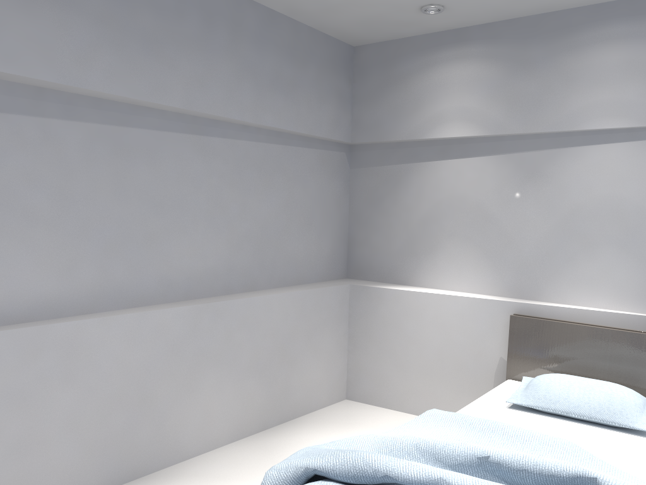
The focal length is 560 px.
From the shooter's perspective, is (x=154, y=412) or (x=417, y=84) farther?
(x=417, y=84)

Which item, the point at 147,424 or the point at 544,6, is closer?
the point at 147,424

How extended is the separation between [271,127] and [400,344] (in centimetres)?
180

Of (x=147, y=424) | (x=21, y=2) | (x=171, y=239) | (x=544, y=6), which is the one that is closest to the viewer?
(x=21, y=2)

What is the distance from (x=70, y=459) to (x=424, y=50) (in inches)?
134

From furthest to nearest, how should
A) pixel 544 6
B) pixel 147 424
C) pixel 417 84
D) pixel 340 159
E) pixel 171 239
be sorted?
pixel 340 159 → pixel 417 84 → pixel 544 6 → pixel 171 239 → pixel 147 424

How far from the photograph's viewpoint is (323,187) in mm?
4331

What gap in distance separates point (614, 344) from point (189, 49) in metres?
2.93

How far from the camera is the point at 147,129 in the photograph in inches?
121

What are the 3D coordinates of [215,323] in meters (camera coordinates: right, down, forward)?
(-0.64, 0.48, 3.33)

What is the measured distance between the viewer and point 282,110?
3756mm

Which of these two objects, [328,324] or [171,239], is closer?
[171,239]

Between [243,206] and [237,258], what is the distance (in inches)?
13.4

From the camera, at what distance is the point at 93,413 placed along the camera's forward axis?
2788 millimetres

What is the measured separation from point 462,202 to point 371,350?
1286mm

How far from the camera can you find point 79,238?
2797mm

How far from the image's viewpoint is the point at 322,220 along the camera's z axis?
434 centimetres

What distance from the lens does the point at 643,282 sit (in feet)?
10.9

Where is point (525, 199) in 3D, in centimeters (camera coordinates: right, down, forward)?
(135, -28, 373)

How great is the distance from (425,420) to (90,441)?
166 cm

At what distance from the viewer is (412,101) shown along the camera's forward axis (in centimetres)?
412

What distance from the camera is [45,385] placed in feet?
8.53

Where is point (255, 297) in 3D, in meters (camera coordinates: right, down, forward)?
(-0.43, 0.35, 3.56)
